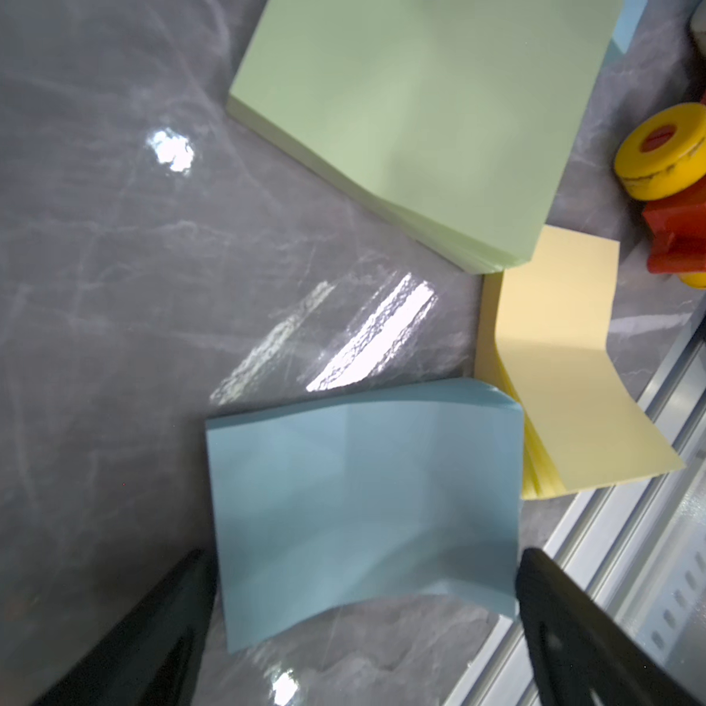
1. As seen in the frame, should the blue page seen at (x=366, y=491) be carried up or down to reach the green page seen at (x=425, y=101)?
up
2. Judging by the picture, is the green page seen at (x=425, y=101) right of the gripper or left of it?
right
